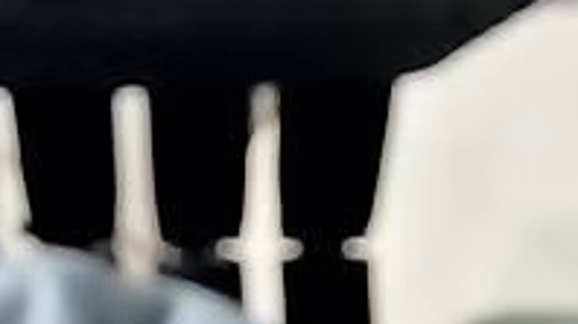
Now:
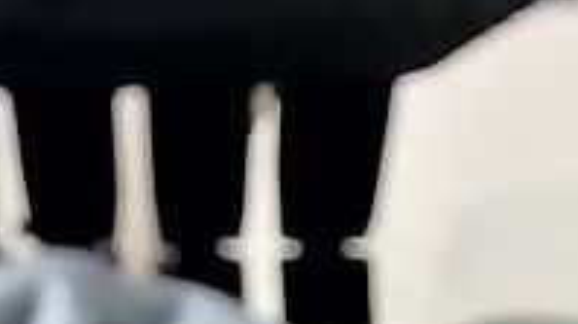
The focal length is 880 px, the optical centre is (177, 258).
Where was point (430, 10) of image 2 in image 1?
on the gripper
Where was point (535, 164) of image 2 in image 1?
[536, 75]
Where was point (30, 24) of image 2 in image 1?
on the gripper
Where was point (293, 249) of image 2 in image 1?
on the gripper
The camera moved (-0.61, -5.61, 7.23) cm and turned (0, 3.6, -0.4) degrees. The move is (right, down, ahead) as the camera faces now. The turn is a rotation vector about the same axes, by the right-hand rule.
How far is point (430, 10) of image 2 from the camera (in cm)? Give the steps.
Same point in image 1: it moves with the camera, so can't triangulate
Depth by eye: about 7.0 cm
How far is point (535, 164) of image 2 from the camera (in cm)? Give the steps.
Same point in image 1: (536, 75)
Lens distortion: small
Corrected for the turn = (536, 75) rotated by (0, -3.6, 0.4) degrees = (474, 81)
Disparity in y = 81 - 164 = -83 px
Pixels from centre = 81 - 258 = -177 px
Depth = (focal length * move down - pixels from centre * move ahead) / disparity = (880 * (-5.61) - (-177) * 7.23) / (-83) = (-4936.8 - (-1279.71)) / (-83) = -3657.09 / (-83) = 44.1 cm
